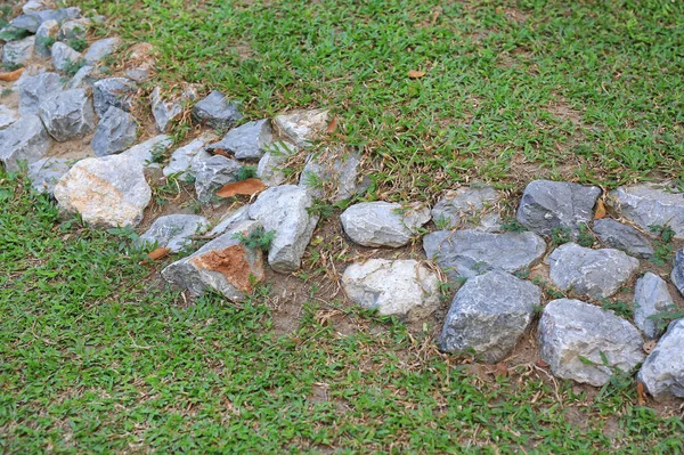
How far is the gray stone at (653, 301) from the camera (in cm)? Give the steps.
Edge pixels: (654, 273), (651, 338)
Real size ~ 29.3 cm
Size in the image = sqrt((654 - 651)**2 + (338 - 273)**2) = 65 px
Focal length ~ 750 px
Distance = focal length * real size / size in the image = 750 * 29.3 / 65 = 338.1 cm
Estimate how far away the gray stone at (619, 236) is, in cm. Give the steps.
Edge pixels: (592, 224), (653, 250)
Real size ~ 31.9 cm
Size in the image = sqrt((653 - 592)**2 + (250 - 224)**2) = 66 px
Distance = focal length * real size / size in the image = 750 * 31.9 / 66 = 362.5 cm
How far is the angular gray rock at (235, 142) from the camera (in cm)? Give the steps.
Edge pixels: (206, 148), (272, 136)
Real size ~ 37.8 cm
Size in the image = sqrt((272 - 206)**2 + (148 - 136)**2) = 67 px
Distance = focal length * real size / size in the image = 750 * 37.8 / 67 = 423.1 cm
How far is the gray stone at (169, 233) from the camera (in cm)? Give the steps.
Edge pixels: (137, 243), (209, 223)
Real size ~ 40.5 cm
Size in the image = sqrt((209 - 137)**2 + (243 - 223)**2) = 75 px
Distance = focal length * real size / size in the image = 750 * 40.5 / 75 = 405.0 cm
